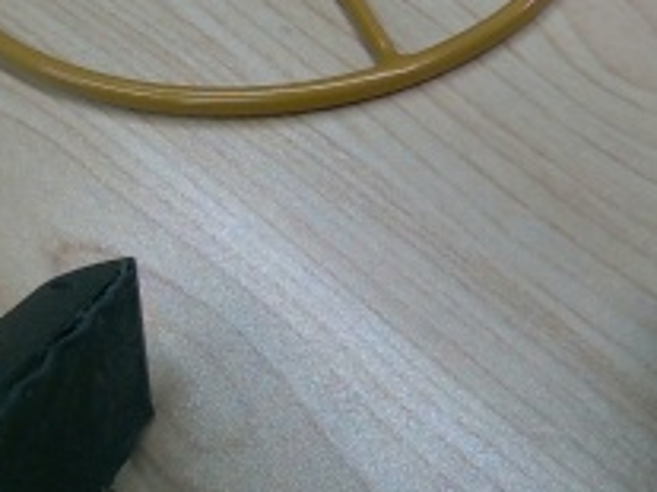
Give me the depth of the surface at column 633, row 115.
About 12.1 cm.
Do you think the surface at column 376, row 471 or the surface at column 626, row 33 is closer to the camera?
Going with the surface at column 376, row 471.
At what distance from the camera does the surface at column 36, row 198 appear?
Around 12.0 cm.
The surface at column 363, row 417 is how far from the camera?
9.8 cm from the camera.
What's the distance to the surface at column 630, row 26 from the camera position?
Roughly 13.2 cm from the viewpoint.
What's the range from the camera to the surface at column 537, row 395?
Maybe 9.8 cm.
